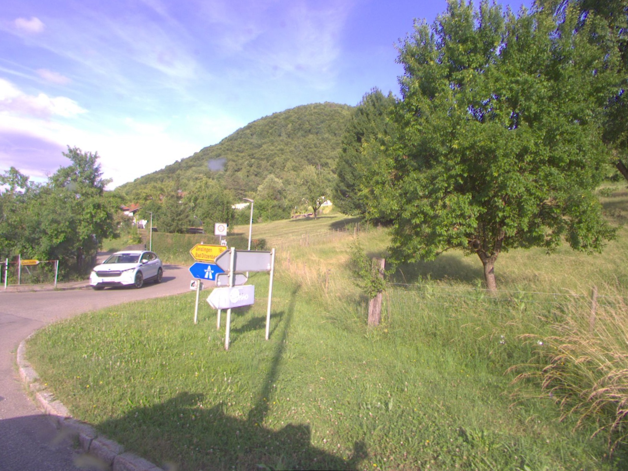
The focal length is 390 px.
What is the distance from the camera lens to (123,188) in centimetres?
2191

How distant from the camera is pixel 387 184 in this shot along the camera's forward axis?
34.5ft

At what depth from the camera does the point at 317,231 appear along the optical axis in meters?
42.5

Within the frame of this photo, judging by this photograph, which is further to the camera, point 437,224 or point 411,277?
point 411,277

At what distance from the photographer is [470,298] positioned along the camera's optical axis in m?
9.09

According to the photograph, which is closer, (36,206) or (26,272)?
(26,272)

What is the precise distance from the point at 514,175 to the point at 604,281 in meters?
5.32

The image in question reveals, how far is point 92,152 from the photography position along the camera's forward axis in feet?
64.8

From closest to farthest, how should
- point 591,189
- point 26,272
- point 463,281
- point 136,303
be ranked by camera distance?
point 591,189
point 136,303
point 463,281
point 26,272

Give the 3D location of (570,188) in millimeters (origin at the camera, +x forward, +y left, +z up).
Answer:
(8463, -5594, 969)

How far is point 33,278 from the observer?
16959 mm

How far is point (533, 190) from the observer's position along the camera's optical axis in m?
8.51

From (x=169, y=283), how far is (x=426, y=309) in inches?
535

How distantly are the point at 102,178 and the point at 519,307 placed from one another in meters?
21.2

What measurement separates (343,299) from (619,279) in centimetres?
713

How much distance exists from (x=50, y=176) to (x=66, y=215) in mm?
3022

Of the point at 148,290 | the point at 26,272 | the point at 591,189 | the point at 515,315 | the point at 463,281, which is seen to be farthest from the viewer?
the point at 26,272

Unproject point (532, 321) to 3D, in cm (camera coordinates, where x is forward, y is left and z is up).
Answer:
(659, -373, -141)

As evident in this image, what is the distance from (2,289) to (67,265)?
434 cm

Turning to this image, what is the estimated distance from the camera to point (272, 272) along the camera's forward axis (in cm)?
687

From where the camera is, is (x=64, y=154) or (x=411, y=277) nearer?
(x=411, y=277)

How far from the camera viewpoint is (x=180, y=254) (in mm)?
36483

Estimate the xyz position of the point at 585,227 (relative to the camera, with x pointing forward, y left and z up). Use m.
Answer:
(8.34, -5.82, 0.15)
